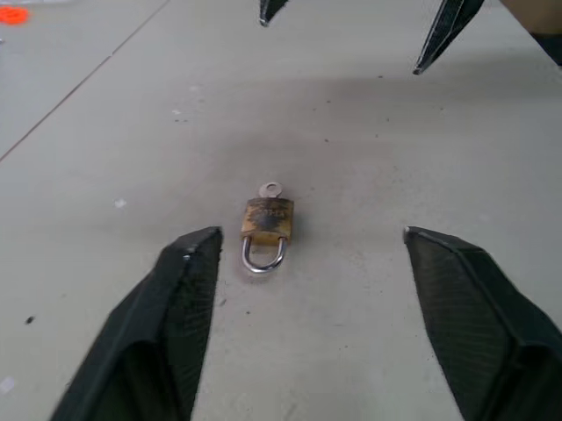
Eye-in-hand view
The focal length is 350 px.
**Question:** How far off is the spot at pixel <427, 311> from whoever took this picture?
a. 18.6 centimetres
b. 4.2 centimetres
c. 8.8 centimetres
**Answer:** c

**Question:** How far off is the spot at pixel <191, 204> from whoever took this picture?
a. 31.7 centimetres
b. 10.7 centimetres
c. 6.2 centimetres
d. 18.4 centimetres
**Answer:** d

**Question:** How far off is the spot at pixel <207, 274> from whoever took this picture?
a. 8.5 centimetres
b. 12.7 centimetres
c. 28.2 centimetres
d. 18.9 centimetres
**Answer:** a

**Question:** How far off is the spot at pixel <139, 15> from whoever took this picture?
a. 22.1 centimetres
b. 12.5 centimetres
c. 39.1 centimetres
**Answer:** c

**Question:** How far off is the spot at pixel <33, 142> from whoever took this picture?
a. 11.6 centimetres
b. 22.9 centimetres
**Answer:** b

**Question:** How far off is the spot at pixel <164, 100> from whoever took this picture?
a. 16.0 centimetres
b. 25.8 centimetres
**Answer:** b

